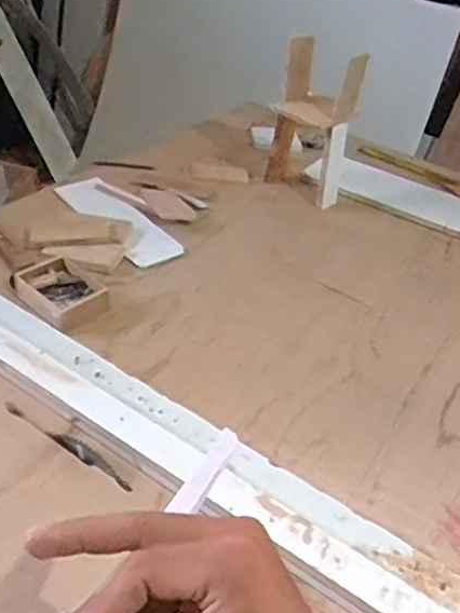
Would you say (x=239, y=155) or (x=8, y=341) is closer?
(x=8, y=341)

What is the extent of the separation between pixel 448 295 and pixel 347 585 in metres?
0.717

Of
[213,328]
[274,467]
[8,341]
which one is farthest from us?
[213,328]

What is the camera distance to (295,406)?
3.388ft

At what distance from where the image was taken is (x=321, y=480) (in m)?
0.929

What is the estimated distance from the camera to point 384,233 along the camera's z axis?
144.0 centimetres

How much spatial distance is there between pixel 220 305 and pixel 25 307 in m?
0.386

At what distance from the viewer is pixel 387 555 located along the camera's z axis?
803mm

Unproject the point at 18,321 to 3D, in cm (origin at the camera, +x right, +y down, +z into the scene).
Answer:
(-35.9, 2.4, 106.7)

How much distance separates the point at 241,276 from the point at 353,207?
0.364 m

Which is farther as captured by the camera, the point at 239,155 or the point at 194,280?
the point at 239,155

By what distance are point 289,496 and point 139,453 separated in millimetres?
216

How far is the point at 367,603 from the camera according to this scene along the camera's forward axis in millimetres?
746

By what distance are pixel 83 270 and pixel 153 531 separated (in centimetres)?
97.0

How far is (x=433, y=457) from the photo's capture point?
3.178 ft

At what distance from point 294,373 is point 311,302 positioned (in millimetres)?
223

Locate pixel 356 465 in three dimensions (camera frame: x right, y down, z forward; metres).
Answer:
(0.193, 0.241, 0.948)

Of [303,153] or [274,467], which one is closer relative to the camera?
[274,467]

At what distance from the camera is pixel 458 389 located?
1080mm

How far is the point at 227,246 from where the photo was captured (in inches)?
55.27

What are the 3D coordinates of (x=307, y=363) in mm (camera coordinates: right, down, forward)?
(138, 101, 1112)

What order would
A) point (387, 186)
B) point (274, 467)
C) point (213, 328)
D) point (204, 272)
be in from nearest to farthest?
point (274, 467) → point (213, 328) → point (204, 272) → point (387, 186)

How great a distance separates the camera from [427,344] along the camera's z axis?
1.161 meters
